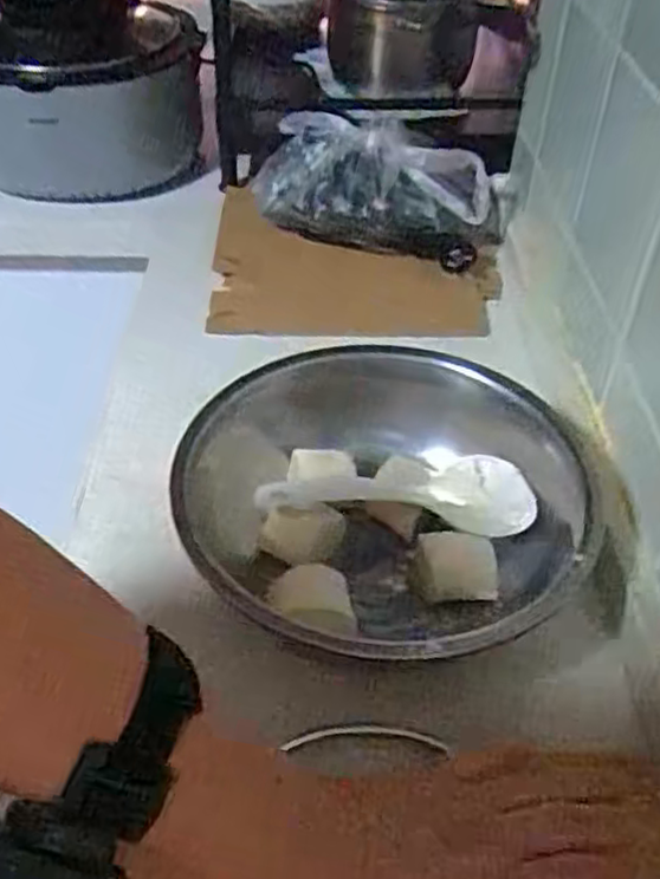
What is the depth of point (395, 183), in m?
0.799
